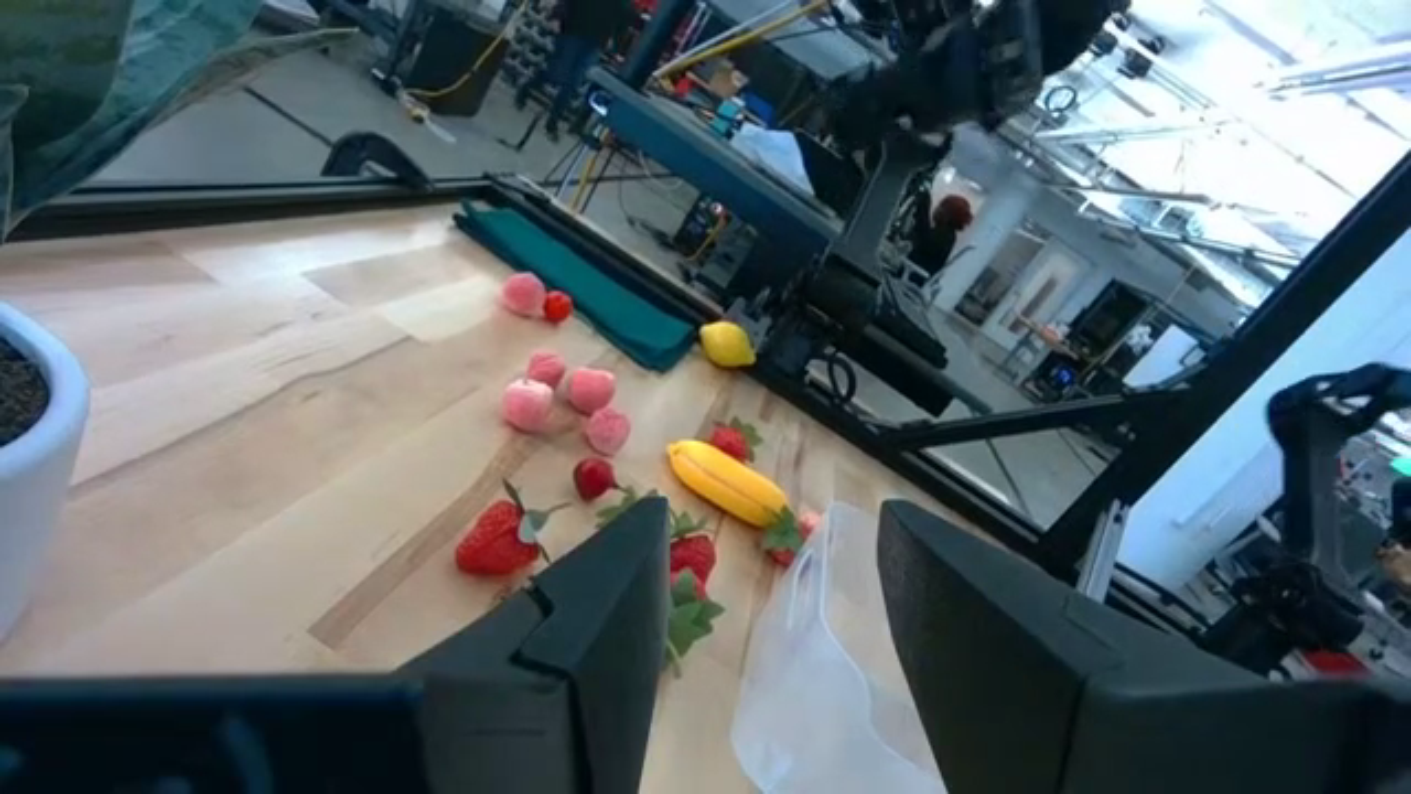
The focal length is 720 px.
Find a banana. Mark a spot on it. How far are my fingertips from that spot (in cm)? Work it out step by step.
Where the fingertips would meet: at (777, 529), depth ≈ 11.0 cm
Banana: at (728, 484), depth ≈ 42.1 cm
Forward = object depth − fingertip depth = 42.1 − 11.0 = 31.1 cm
Right of the fingertips ≈ 0.0 cm
Down from the fingertips ≈ 2.8 cm
Straight-line distance = √(forward² + right² + down²) = √(31.1² + 0.0² + 2.8²) = 31.2 cm
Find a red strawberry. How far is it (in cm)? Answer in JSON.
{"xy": [596, 481], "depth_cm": 35.6}
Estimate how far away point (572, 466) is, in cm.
36.4
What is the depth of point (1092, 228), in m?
3.801
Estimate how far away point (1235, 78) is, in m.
3.746
